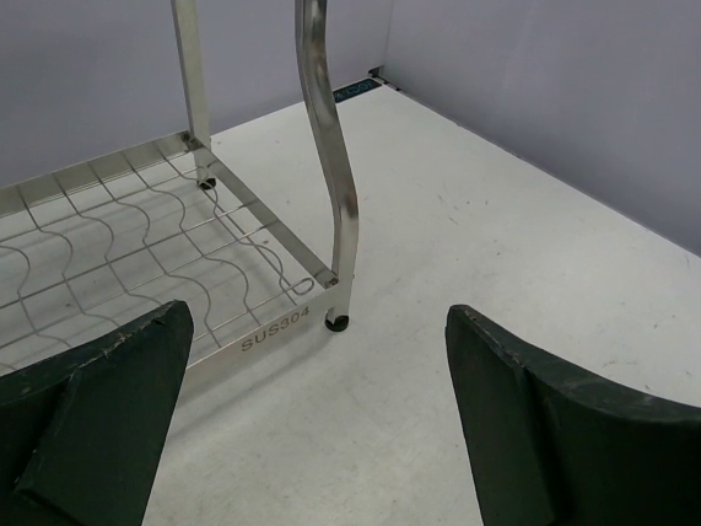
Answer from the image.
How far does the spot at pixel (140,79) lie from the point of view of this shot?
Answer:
58.1 centimetres.
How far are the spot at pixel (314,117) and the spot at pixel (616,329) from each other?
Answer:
Straight line: 38.3 centimetres.
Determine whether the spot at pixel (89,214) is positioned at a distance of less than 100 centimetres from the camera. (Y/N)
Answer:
Y
